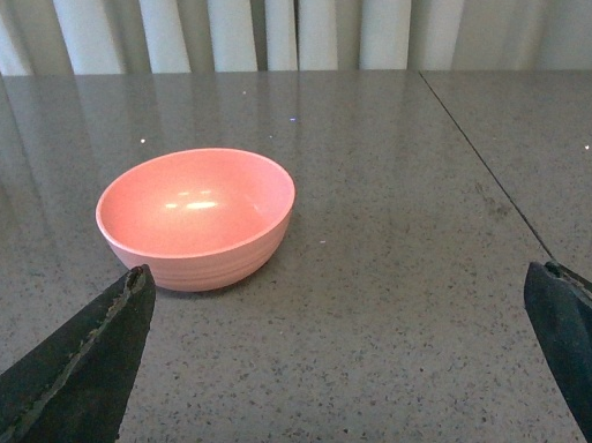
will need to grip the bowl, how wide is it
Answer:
Around 0.124m.
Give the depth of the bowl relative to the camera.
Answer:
Around 0.380m.
